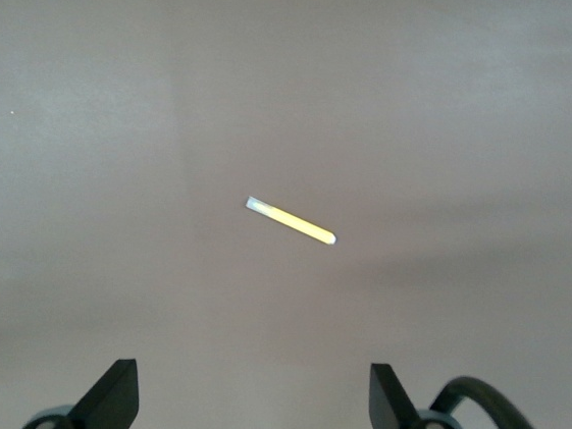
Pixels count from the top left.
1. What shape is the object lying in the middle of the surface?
It is long, thin and straight, like a stick.
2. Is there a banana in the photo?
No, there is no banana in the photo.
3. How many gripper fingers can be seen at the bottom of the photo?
Two gripper fingers can be seen.
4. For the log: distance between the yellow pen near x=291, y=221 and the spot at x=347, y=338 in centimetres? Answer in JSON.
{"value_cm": 20.2}
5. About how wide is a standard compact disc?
A standard compact disc is about 12 centimetres wide.
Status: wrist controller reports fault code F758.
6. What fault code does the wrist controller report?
The wrist controller reports fault code F758.
